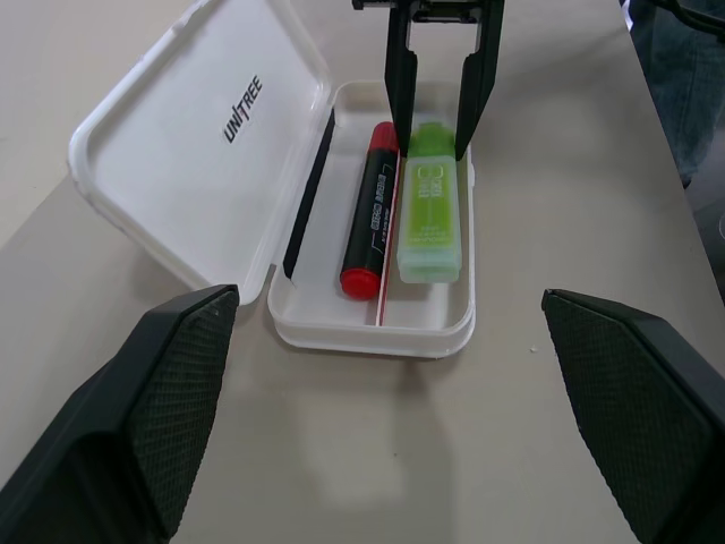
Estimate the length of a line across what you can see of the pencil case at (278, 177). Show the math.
Physical size ~ 16.3 cm
Endpoints: (136, 64), (472, 332)
Apparent size = sqrt((472 - 136)**2 + (332 - 64)**2) = 430 px
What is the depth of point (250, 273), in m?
0.209
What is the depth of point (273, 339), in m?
0.203
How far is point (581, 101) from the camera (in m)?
0.283
